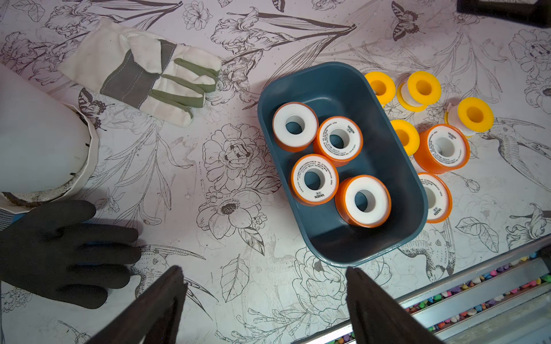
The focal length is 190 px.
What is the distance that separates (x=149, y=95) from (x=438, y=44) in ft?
1.790

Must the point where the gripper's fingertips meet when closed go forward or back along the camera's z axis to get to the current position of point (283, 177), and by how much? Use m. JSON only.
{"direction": "forward", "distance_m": 0.150}

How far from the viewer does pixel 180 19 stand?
374mm

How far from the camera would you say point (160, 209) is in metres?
0.297

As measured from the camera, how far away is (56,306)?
266mm

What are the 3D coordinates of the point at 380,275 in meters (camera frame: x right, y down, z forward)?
(0.166, 0.146, 0.281)

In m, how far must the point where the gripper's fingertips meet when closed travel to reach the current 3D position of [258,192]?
0.211

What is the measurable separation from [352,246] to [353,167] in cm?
11.5

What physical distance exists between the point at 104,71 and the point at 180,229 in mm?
293

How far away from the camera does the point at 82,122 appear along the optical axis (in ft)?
1.021

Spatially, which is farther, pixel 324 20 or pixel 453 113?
pixel 324 20

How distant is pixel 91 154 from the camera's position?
30.1 centimetres

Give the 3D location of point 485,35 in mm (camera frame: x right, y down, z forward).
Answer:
(431, -244, 379)

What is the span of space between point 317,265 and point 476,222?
258 mm

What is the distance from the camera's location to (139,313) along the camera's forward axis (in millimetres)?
66

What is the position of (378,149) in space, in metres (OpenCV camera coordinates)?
(0.167, -0.028, 0.290)

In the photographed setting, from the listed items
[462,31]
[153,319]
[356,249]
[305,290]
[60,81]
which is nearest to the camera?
[153,319]

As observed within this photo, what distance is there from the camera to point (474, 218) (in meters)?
0.301

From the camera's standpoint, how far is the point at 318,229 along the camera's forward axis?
0.293 m

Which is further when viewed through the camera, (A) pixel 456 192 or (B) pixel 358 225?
(A) pixel 456 192

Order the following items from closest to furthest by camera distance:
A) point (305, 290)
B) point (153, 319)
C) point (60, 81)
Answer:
point (153, 319)
point (305, 290)
point (60, 81)

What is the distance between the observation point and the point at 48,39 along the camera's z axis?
35.9 centimetres

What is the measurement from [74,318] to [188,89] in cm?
34.9

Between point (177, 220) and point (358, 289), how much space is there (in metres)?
0.275

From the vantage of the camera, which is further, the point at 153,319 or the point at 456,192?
the point at 456,192

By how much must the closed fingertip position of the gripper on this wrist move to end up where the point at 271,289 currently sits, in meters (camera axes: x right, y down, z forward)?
(0.007, 0.110, 0.180)

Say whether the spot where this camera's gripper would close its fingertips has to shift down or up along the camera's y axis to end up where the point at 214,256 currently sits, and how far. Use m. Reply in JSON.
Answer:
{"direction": "down", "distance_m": 0.069}
